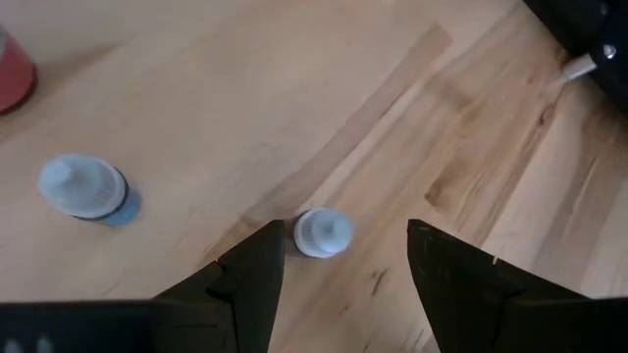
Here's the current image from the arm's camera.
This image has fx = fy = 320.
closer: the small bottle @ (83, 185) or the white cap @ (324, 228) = The small bottle
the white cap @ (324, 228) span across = 0.021 m
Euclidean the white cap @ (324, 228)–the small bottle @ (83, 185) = 0.068 m
